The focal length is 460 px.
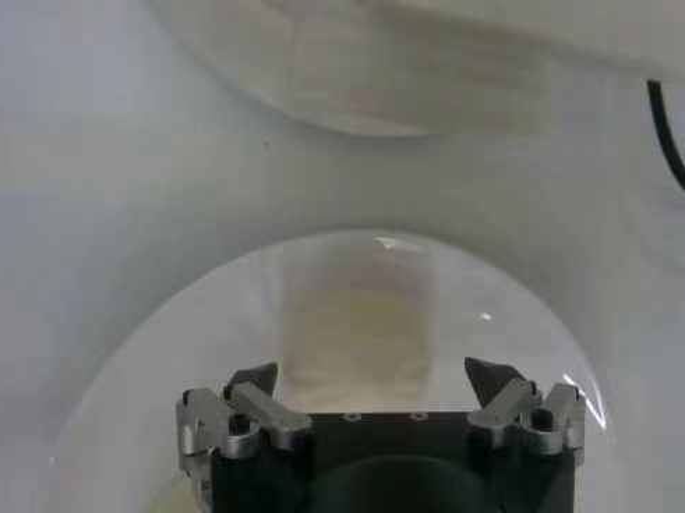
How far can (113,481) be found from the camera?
0.725 ft

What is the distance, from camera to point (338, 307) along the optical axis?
0.821ft

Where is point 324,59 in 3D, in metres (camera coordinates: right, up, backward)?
(-0.010, 0.111, -0.259)

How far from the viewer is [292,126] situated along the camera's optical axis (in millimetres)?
264

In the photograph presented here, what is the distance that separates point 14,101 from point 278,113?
133 millimetres

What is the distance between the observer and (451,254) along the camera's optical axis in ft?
0.843

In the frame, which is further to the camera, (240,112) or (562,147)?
(562,147)

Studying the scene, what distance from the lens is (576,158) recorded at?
0.301 meters

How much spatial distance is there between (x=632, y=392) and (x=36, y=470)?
0.355 metres

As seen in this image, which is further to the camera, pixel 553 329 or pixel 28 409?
pixel 553 329

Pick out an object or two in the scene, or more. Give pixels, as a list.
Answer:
- black cable (680, 169)

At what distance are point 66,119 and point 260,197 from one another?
0.106 m

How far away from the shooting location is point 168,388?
0.749 ft

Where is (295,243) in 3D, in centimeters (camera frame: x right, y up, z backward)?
(-2.4, 0.7, -23.7)

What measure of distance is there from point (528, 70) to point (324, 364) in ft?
0.738

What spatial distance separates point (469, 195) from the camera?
284 millimetres

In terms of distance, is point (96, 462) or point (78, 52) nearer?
point (96, 462)

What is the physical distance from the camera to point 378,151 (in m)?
0.274
